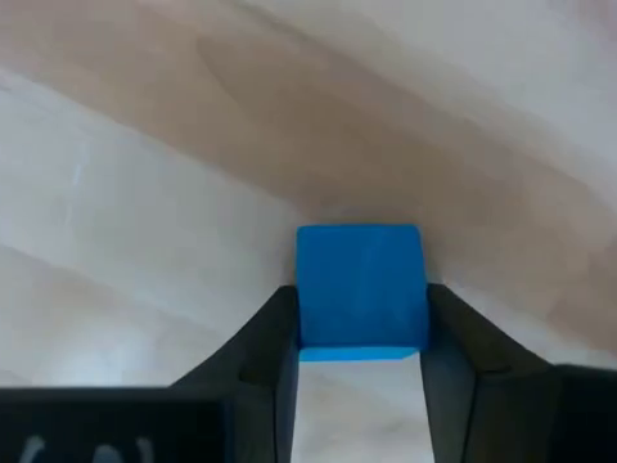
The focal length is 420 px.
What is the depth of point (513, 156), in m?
0.104
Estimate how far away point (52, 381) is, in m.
0.129
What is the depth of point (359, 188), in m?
0.107
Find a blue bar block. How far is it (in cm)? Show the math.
Location: (360, 263)
Edge pixels: (299, 294), (426, 289)
Size in pixels = sqrt((426 - 299)**2 + (294 - 289)**2) = 127 px
True size ~ 3.0 cm
Distance from the camera = focal length * true size / size in pixels = 420 * 3.0 / 127 = 9.9 cm
